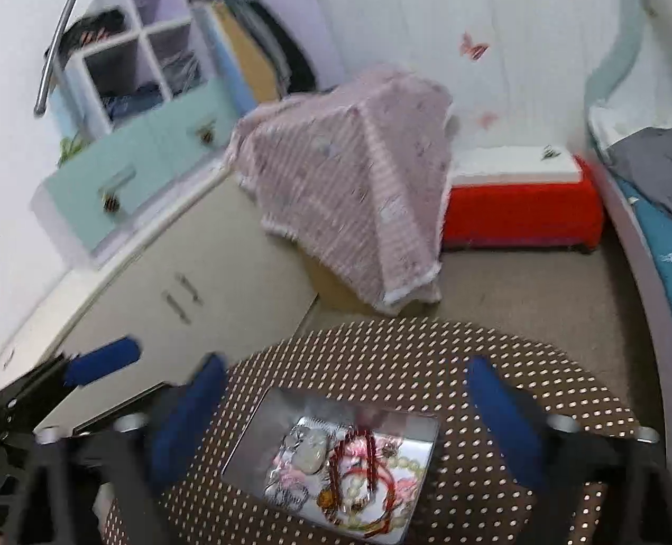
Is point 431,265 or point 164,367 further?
point 431,265

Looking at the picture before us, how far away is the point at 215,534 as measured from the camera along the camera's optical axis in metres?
0.21

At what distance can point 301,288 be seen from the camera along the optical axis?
4.368ft

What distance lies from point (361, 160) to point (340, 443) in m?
0.76

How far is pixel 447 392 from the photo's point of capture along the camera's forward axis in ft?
0.88

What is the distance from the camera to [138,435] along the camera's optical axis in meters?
0.07

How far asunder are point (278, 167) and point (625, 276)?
1432 millimetres

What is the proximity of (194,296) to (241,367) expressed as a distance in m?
0.58

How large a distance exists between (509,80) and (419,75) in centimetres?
41.5

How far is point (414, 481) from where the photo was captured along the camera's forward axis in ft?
0.69

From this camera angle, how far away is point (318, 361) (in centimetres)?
34.8

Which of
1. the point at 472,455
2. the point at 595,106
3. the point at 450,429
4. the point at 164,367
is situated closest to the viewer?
the point at 472,455

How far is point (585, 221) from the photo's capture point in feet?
3.39

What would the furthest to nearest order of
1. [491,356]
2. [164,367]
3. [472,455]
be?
[164,367] > [491,356] > [472,455]

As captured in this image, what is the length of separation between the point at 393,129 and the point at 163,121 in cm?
70.5

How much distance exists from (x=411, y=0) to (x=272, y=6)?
2.093 feet

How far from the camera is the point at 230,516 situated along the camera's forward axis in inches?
8.99

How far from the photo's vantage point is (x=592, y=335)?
874 millimetres

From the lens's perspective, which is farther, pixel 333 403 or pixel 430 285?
pixel 430 285

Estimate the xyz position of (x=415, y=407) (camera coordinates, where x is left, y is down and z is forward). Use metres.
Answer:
(-0.070, 0.120, 0.266)

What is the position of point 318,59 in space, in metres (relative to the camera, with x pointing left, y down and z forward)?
(0.089, -0.978, 1.274)

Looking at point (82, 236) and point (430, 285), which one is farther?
point (430, 285)

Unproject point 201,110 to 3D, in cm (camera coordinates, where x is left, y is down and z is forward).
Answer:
(45.9, -54.8, 94.3)
